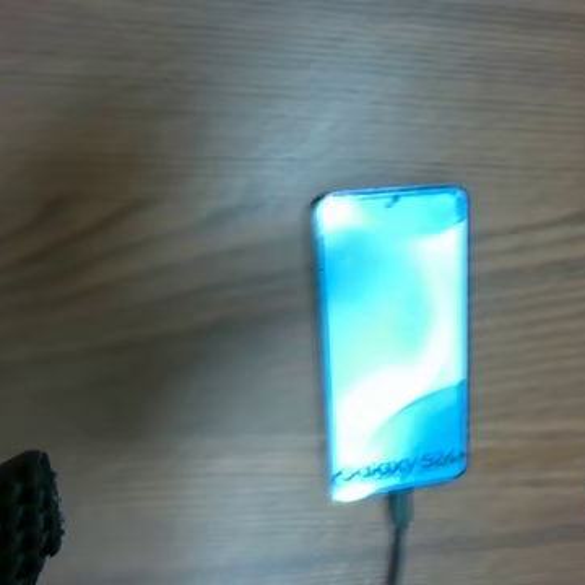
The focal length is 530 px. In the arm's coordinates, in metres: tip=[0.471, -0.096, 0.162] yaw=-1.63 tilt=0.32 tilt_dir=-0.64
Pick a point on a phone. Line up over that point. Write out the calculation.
Phone: pixel (392, 229)
Going straight down, the gripper lands at: (249, 298)
Offset right in the picture ~ 0.067 m
Offset up in the picture ~ 0.033 m
Picture right, in the arm's axes = (cos(yaw), sin(yaw)) = (cos(-1.63), sin(-1.63)) = (-0.059, -0.998)
Picture up, in the arm's axes = (-sin(yaw), cos(yaw)) = (0.998, -0.059)
Move = offset right * picture right + offset up * picture up = 0.067 * (-0.059, -0.998) + 0.033 * (0.998, -0.059) = (0.029, -0.069) m
Goal = tip + move = (0.471, -0.096) + (0.029, -0.069) = (0.500, -0.165) m
Distance to move = sqrt(0.029**2 + (-0.069)**2) = 0.075 m
Lined up already (within 0.02 m)? 0.075 >= 0.02, so no
